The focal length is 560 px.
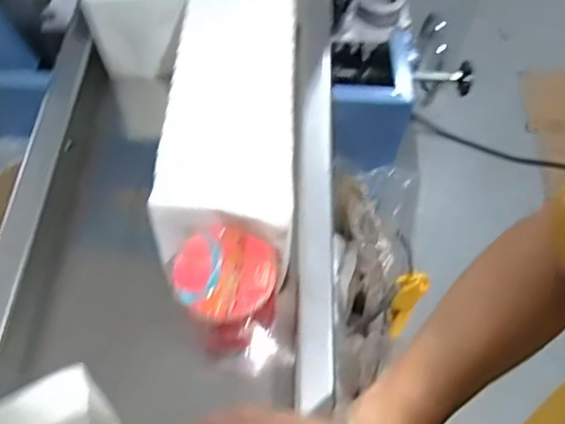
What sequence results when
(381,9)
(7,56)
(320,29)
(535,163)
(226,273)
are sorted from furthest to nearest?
1. (535,163)
2. (381,9)
3. (7,56)
4. (320,29)
5. (226,273)

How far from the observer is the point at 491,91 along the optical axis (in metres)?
1.74

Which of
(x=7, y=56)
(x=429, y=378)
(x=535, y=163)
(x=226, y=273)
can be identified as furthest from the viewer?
(x=535, y=163)

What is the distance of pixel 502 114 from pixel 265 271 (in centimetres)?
146.4

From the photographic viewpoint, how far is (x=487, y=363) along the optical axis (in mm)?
361

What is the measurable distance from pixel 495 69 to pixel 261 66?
1.45 metres

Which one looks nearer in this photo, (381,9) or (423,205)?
(381,9)

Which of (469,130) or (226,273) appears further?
(469,130)

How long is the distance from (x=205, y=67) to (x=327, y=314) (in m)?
0.27

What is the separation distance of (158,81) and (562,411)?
57.9 centimetres

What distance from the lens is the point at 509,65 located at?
184.1 centimetres

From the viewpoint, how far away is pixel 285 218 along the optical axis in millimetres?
453

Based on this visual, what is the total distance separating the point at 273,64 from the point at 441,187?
1.32m

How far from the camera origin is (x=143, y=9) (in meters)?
0.61

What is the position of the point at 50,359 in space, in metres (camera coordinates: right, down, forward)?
(-0.272, 0.172, 0.657)

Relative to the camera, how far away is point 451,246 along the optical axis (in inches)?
71.50

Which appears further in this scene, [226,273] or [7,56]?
[7,56]

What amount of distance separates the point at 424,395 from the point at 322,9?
0.54 meters

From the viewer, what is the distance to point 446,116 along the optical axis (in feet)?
5.54

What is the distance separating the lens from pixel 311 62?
0.64 m

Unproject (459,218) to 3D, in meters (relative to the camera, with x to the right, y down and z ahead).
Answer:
(0.565, 0.021, 1.790)

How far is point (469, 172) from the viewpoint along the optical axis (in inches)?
68.20

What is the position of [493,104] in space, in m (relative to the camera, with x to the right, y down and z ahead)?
(0.641, -0.326, 1.705)
